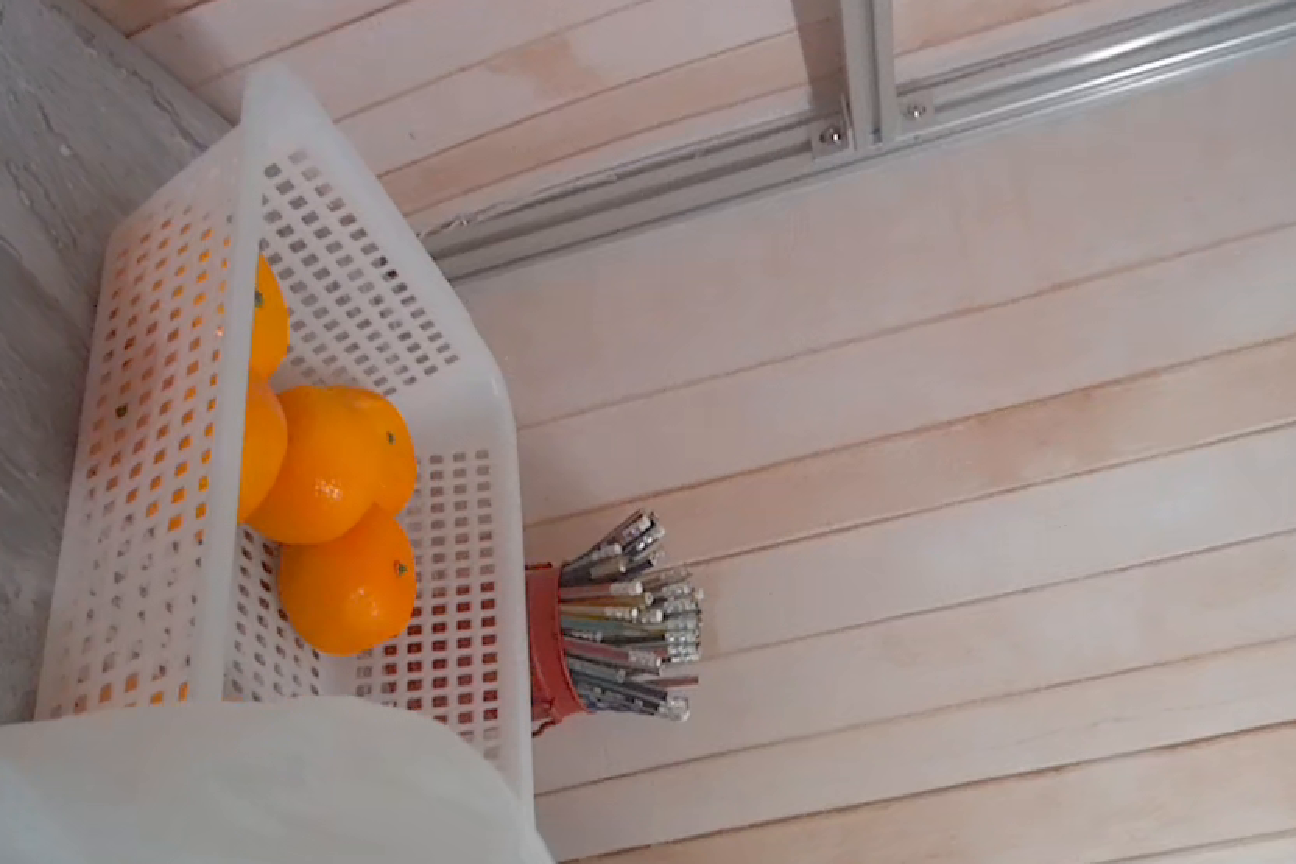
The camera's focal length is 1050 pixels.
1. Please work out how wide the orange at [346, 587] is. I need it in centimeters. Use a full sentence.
The true width of the orange at [346, 587] is 6.6 cm.
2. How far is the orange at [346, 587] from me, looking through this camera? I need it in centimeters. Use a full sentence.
Relative to the camera, the orange at [346, 587] sits at a depth of 51.9 cm.
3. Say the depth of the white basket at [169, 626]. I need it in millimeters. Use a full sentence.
Measured from the camera, the white basket at [169, 626] is 347 mm away.
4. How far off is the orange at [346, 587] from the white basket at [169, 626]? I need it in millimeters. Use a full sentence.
From the white basket at [169, 626] to the orange at [346, 587] it is 172 mm.
